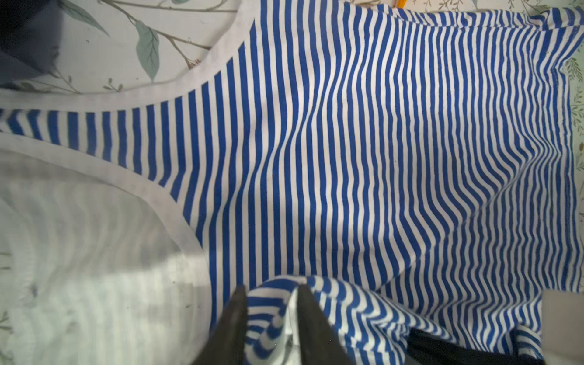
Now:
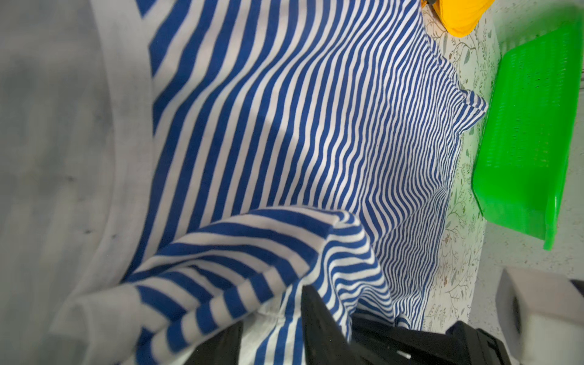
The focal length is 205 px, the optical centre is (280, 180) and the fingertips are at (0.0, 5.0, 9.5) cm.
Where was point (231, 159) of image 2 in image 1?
[251, 240]
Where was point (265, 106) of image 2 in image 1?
[265, 191]
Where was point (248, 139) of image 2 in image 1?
[259, 220]
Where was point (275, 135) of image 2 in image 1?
[278, 207]
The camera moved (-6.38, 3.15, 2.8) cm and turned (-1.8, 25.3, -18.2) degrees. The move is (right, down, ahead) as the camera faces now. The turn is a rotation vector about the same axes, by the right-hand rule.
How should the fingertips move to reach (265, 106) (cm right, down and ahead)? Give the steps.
Same point in image 1: (265, 191)
Lens distortion: small
Without the rotation = (265, 191) rotated by (1.8, -25.3, 18.2) degrees = (164, 164)
Disparity in x = 164 - 265 = -101 px
Pixels from centre = 164 - 280 = -116 px
Depth = (focal length * move right - pixels from centre * move ahead) / disparity = (205 * (-6.38) - (-116) * 2.8) / (-101) = (-1307.9 - (-324.8)) / (-101) = -983.1 / (-101) = 9.7 cm
Right of the camera: about -0.7 cm
Down from the camera: about -3.3 cm
Offset = (right, down, depth) - fingertips = (-0.7, -3.3, 9.7) - (0.0, 5.0, 9.5) = (-0.7, -8.3, 0.2) cm
Between the fingers? no
